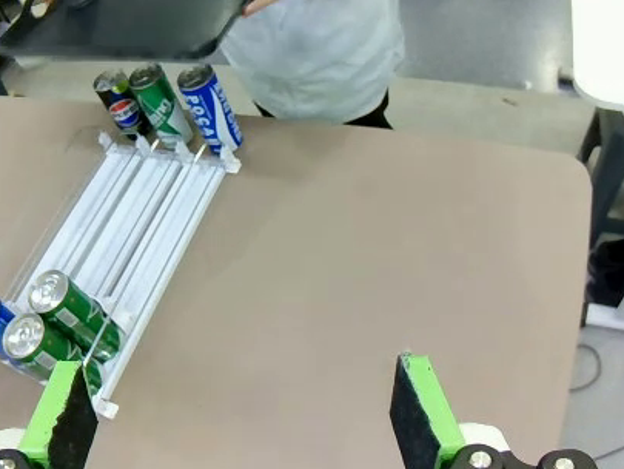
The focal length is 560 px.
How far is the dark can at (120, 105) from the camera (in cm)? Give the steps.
Actual size ≈ 10.8 cm
Edges: (105, 71), (135, 136)
Size in the image = √((135 - 105)² + (136 - 71)²) = 72 px
Depth = focal length · actual size / size in the image = 560 · 10.8 / 72 = 84.0 cm
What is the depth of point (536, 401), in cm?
47.2
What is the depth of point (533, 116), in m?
1.826
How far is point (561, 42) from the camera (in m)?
2.010
